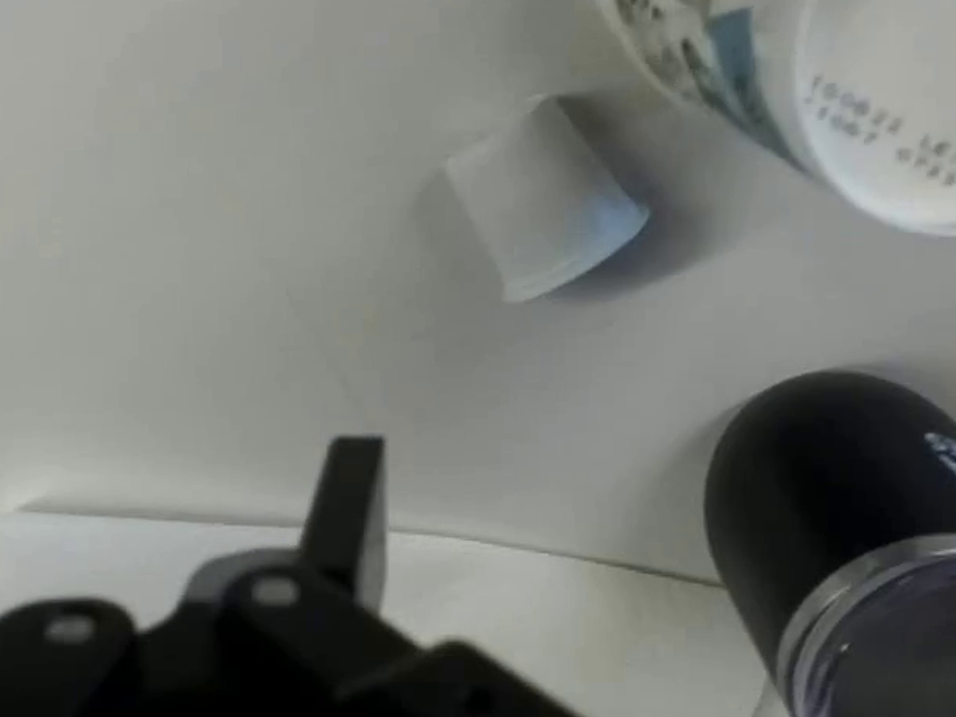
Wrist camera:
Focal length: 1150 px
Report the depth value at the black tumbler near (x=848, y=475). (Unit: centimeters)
around 33.2 cm
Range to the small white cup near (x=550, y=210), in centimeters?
around 31.9 cm
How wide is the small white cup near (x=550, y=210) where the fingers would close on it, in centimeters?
around 4.1 cm
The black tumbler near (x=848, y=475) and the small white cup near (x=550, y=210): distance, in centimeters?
around 11.6 cm
